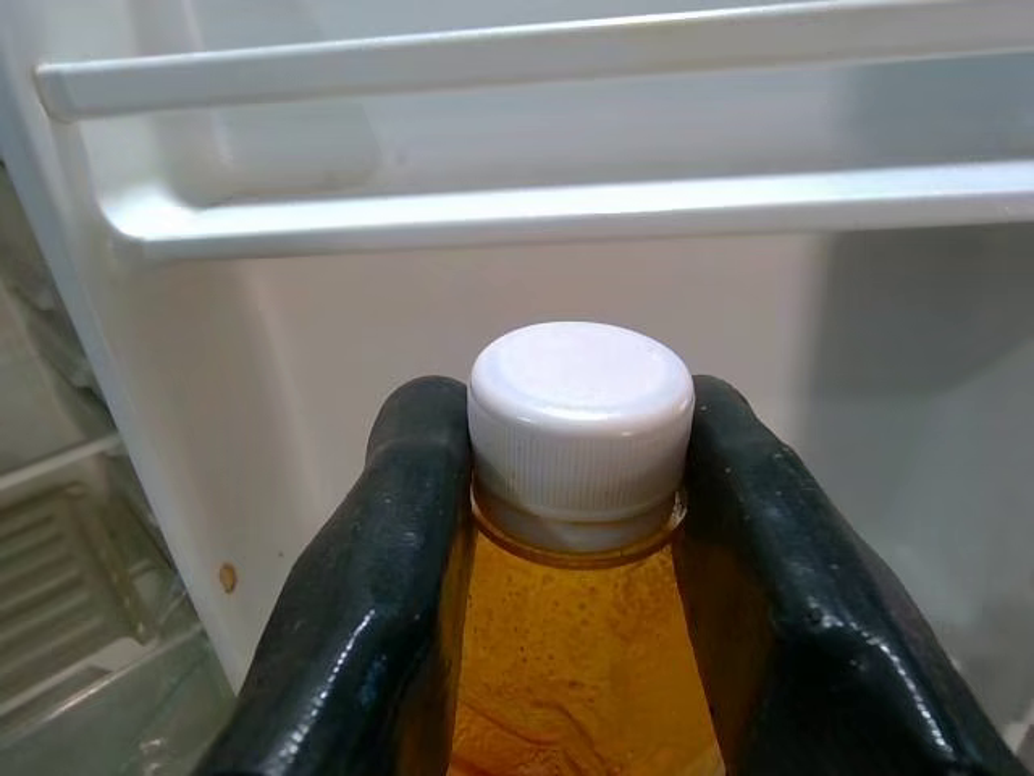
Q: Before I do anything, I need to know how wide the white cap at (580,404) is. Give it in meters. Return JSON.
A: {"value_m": 0.026}
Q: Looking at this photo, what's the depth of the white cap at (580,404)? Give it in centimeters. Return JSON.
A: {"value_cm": 7.4}
